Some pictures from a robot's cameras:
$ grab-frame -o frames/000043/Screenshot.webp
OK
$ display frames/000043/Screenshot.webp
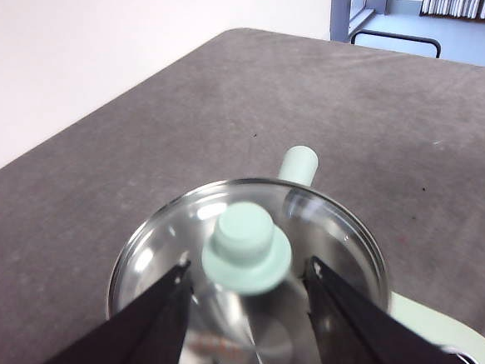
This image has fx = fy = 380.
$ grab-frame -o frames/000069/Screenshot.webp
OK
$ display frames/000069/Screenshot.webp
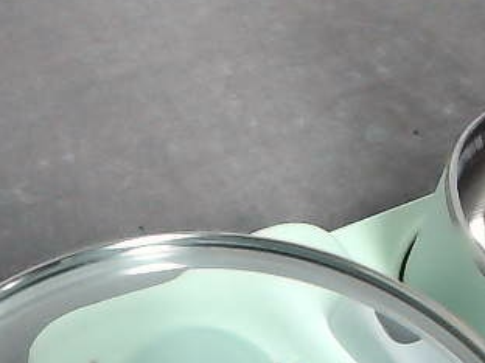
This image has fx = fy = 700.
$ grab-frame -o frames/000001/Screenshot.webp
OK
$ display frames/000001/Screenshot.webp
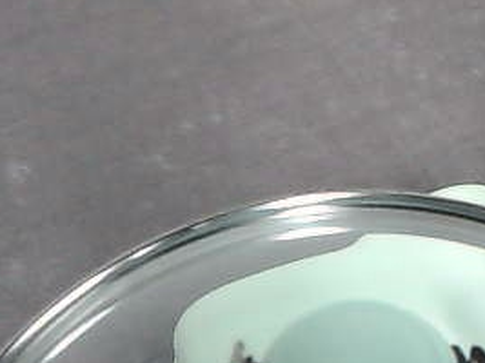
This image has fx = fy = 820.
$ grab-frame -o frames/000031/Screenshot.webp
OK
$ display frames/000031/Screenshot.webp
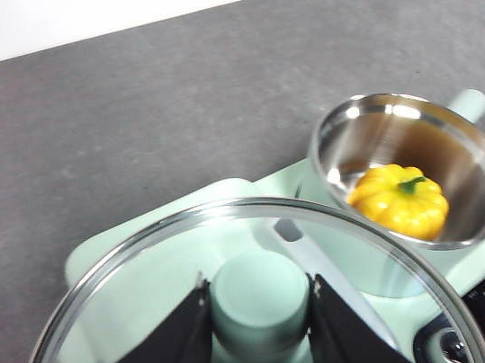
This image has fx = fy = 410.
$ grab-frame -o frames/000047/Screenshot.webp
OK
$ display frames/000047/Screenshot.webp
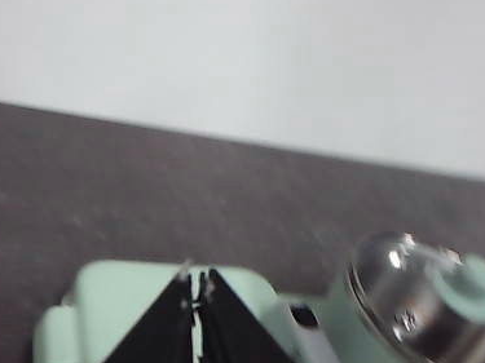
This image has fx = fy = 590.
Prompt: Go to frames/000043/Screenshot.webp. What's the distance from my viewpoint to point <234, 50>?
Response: 0.811m.

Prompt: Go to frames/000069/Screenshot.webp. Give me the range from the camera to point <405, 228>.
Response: 0.411m.

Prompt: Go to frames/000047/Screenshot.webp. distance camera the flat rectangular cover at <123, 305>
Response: 0.409m.

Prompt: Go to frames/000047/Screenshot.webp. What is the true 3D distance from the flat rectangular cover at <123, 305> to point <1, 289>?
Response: 0.142m.

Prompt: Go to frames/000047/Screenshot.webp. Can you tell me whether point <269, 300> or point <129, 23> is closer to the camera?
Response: Point <269, 300>.

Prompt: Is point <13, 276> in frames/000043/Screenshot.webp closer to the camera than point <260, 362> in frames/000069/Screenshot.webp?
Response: No.

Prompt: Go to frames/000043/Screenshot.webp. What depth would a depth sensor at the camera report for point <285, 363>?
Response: 0.246m.

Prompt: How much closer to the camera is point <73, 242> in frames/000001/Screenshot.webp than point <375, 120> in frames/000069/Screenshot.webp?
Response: 0.075m.

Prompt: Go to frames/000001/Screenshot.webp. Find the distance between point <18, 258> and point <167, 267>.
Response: 0.303m.

